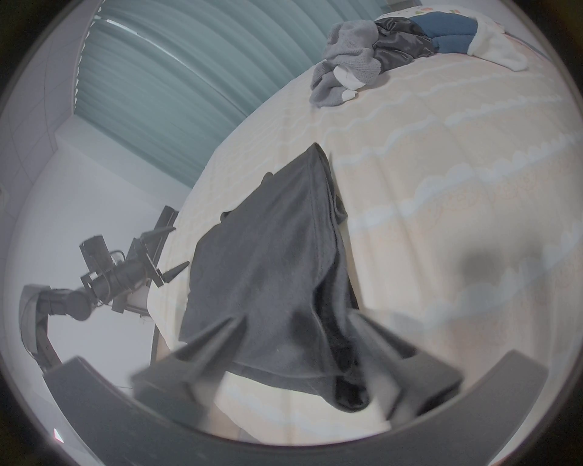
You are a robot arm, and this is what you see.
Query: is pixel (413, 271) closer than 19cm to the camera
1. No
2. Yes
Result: 2. Yes
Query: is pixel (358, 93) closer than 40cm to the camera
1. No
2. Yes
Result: 2. Yes
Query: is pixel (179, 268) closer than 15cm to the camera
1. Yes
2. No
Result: 2. No
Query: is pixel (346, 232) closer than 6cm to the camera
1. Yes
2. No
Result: 2. No
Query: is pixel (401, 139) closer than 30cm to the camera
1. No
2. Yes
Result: 2. Yes
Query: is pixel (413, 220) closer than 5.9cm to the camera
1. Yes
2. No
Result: 2. No
